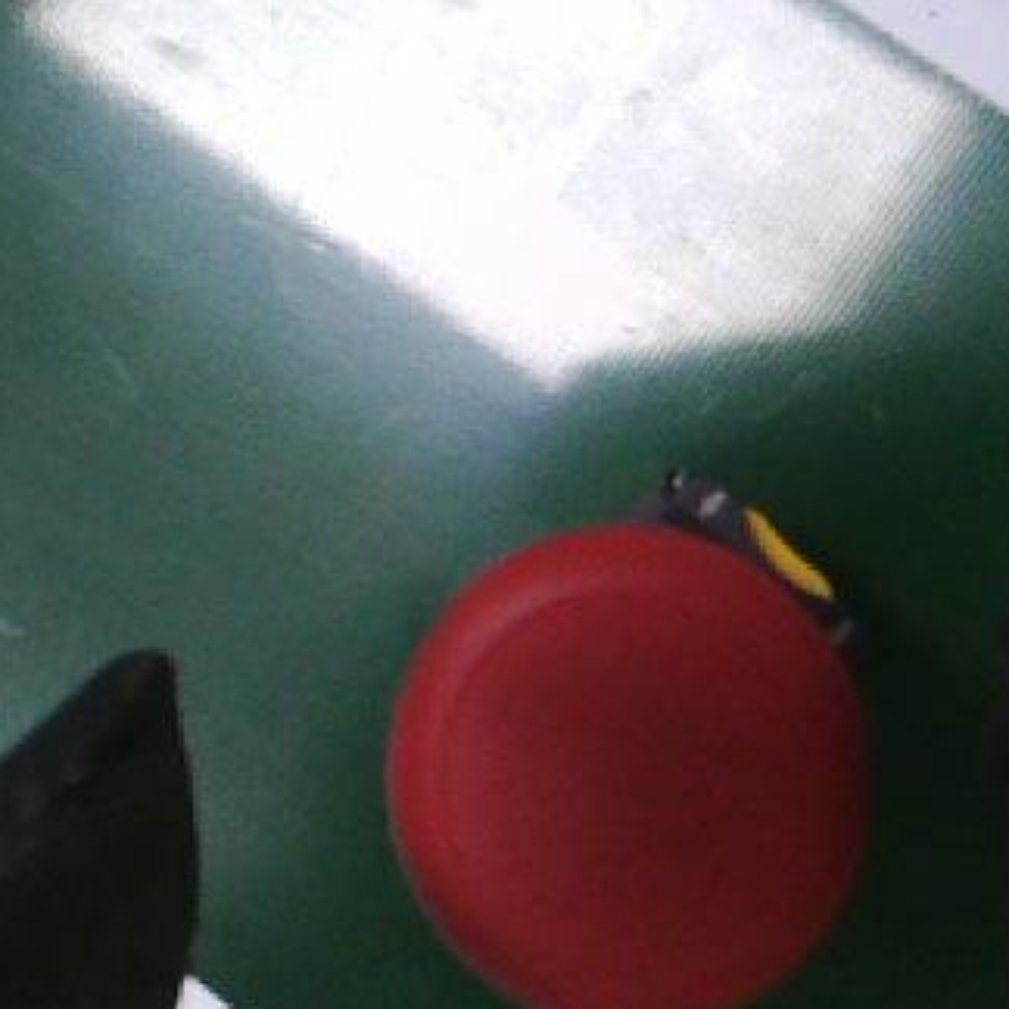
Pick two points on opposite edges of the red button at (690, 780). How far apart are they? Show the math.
Physical size ≈ 4.3 cm
Edge pixels: (390, 780), (867, 780)
Apparent size = 867 - 390 = 477 px
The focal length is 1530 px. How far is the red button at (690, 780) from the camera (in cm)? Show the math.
Distance from the camera = focal length · physical size / apparent size = 1530 · 4.3 / 477 = 13.8 cm
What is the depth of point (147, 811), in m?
0.103
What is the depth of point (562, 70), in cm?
20.1
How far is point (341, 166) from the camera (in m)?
0.203
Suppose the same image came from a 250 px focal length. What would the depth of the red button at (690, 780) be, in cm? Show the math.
Distance from the camera = focal length · physical size / apparent size = 250 · 4.3 / 477 = 2.3 cm
